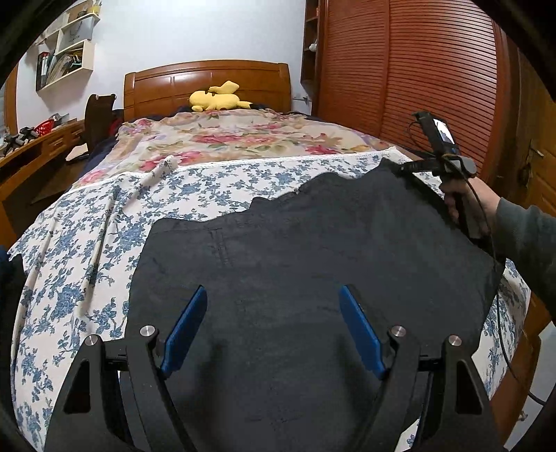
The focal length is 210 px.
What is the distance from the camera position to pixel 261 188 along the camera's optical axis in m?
0.445

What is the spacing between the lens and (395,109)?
85.2cm

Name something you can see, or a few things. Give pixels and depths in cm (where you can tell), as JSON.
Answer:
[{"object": "bed", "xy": [87, 264]}, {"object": "dark garment", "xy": [295, 250], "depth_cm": 23.1}]

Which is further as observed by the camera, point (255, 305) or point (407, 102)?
point (407, 102)

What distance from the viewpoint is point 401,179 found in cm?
31.6

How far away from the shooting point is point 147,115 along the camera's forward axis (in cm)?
125.3

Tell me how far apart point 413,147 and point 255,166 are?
82.7 cm

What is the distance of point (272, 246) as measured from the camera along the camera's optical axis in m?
0.237

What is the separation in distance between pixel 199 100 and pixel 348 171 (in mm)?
1268

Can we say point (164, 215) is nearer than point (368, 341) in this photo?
No

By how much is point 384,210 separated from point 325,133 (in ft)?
2.642

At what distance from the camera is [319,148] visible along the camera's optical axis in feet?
2.457

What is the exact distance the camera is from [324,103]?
140.8 centimetres

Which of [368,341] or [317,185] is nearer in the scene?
[368,341]

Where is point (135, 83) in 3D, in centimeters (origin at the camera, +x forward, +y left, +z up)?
(110.1, 108.3, 118.3)

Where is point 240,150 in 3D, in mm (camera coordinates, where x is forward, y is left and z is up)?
(688, 109, 289)

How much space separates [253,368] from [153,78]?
1.901m

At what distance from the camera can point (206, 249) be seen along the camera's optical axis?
234 mm
